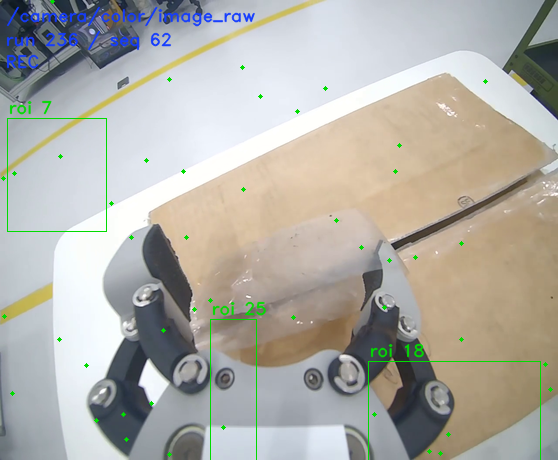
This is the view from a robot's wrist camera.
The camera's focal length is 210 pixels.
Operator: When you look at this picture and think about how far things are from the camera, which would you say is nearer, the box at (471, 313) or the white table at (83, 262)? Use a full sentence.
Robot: Out of the box at (471, 313) and the white table at (83, 262), closest to the camera is the box.
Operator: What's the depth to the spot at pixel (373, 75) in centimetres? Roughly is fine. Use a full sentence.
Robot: In camera coordinates, the spot at pixel (373, 75) has a depth of 119 cm.
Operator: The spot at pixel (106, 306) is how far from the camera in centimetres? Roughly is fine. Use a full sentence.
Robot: In camera coordinates, the spot at pixel (106, 306) has a depth of 36 cm.
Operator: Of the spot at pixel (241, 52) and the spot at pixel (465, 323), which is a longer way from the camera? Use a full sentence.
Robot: Checking the spot at pixel (241, 52) against the spot at pixel (465, 323), the farther from the camera turns out to be the spot at pixel (241, 52).
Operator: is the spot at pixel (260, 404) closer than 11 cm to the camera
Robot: Yes
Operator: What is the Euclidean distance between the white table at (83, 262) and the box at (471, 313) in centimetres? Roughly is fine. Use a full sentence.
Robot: The white table at (83, 262) and the box at (471, 313) are 58 cm apart.
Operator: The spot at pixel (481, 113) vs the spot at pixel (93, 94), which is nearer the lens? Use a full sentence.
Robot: Between the spot at pixel (481, 113) and the spot at pixel (93, 94), the lens is nearest to the spot at pixel (481, 113).
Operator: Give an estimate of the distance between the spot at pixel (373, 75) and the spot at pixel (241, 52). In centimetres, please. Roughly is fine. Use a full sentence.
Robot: The estimated distance from the spot at pixel (241, 52) to the spot at pixel (373, 75) is 96 cm.
